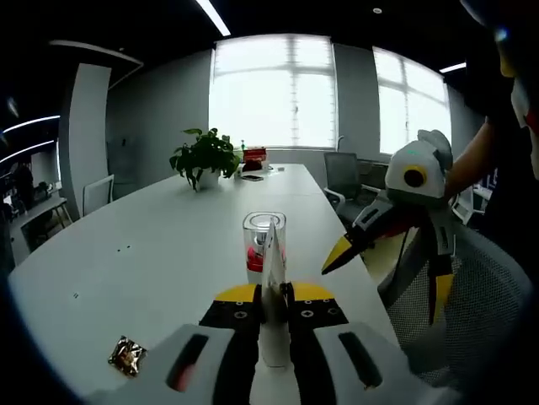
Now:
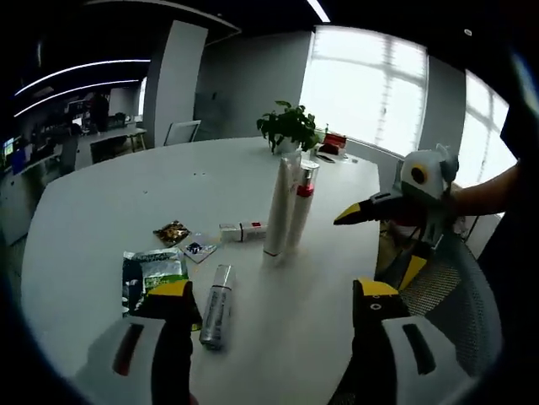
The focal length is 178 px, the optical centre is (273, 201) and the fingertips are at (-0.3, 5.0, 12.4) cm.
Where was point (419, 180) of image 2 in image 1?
[416, 183]
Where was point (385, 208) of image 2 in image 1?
[376, 228]
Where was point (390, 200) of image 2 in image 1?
[380, 217]
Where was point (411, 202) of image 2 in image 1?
[407, 209]
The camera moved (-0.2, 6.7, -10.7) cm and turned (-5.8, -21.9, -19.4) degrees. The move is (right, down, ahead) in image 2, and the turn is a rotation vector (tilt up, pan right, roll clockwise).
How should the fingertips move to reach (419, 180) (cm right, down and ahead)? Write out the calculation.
Same point in image 1: (416, 183)
Lens distortion: significant, but it mostly cancels in the depth
With the camera's turn undone = (416, 183) rotated by (5.8, 21.9, 19.4) degrees = (589, 243)
Parallax in x = 589 - 419 = 170 px
Pixels from centre = 589 - 273 = 316 px
Depth = (focal length · move right - pixels from centre · move ahead) / parallax = (178 · (-0.2) - 316 · (-10.7)) / 170 = (-35.6 - (-3381.2)) / 170 = 3345.6 / 170 = 19.7 cm
Right of the camera ≈ 21.7 cm
Down from the camera ≈ -3.1 cm
From the fingertips = (right, down, depth) - fingertips = (21.7, -3.1, 19.7) - (-0.3, 5.0, 12.4) = (22.0, -8.1, 7.3) cm
Between the fingers? no
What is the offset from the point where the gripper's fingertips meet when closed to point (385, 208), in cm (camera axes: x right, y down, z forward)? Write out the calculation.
Same point in image 1: (376, 228)
Lens distortion: significant, but it mostly cancels in the depth
With the camera's turn undone = (376, 228) rotated by (5.8, 21.9, 19.4) degrees = (474, 274)
Parallax in x = 474 - 385 = 89 px
Pixels from centre = 474 - 273 = 201 px
Depth = (focal length · move right - pixels from centre · move ahead) / parallax = (178 · (-0.2) - 201 · (-10.7)) / 89 = (-35.6 - (-2150.7)) / 89 = 2115.1 / 89 = 23.8 cm
Right of the camera ≈ 17.4 cm
Down from the camera ≈ 1.1 cm
From the fingertips = (right, down, depth) - fingertips = (17.4, 1.1, 23.8) - (-0.3, 5.0, 12.4) = (17.7, -3.9, 11.4) cm
Between the fingers? no
